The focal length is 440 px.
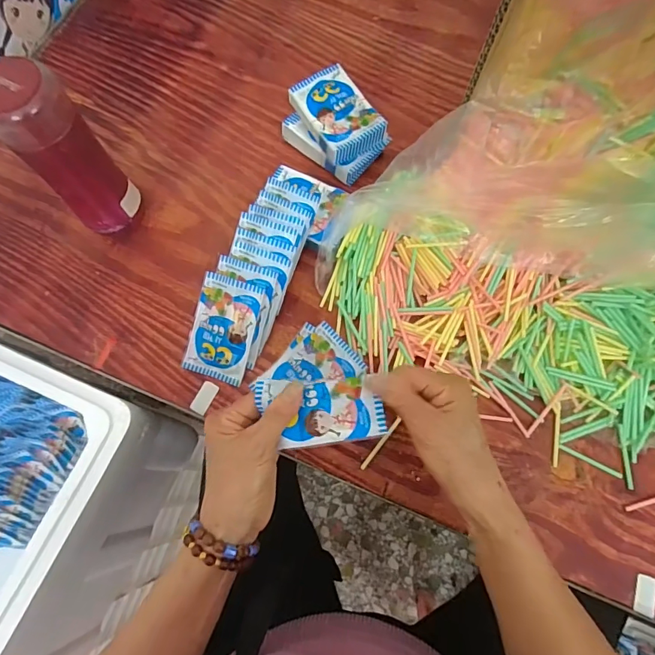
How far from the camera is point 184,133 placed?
560 millimetres

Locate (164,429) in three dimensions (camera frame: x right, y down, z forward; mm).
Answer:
(-191, 120, 518)

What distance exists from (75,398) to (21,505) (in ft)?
0.767

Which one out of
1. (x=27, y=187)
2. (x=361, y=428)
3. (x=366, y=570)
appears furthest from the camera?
(x=366, y=570)

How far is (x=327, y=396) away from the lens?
0.345m

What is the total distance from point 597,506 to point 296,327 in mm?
334

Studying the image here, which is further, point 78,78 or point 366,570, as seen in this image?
point 366,570

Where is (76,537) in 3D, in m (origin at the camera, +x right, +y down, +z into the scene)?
(-0.237, 0.199, 0.419)

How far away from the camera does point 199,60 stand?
1.984ft

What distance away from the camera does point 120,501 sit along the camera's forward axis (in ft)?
1.562

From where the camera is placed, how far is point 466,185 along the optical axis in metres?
0.439

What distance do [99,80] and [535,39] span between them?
1.735ft

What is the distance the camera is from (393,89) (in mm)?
577

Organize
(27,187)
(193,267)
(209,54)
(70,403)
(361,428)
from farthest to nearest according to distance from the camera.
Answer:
(209,54) → (27,187) → (193,267) → (70,403) → (361,428)

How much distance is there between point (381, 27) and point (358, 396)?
0.537 meters

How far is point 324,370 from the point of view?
1.491 ft

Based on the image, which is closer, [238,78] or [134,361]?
[134,361]

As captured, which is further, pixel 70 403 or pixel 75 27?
pixel 75 27

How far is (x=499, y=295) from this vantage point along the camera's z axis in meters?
0.452

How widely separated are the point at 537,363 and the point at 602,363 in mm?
59

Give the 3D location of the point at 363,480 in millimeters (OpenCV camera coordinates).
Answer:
(34, 147, 424)

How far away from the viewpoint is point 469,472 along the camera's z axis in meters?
0.317

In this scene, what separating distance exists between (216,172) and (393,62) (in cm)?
28.2
